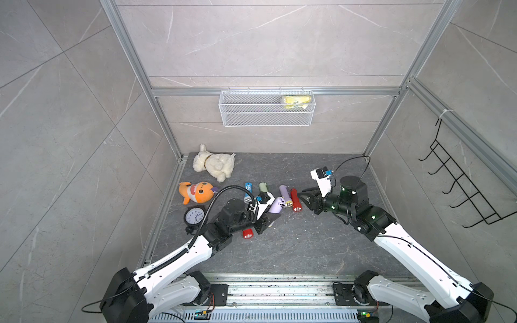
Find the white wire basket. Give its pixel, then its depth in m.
(280, 107), 0.915 m
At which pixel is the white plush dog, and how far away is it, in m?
(220, 166), 1.037 m
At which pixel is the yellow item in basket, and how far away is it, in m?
(289, 102), 0.871 m
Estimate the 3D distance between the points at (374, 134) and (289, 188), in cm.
59.9
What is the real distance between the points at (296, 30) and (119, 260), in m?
1.135
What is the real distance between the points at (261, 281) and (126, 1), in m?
1.162
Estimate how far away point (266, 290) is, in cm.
76.6
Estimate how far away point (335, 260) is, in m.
0.834
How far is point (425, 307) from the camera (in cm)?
46.1
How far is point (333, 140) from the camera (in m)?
1.185
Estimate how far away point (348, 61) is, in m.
0.848
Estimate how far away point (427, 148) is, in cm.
82.7
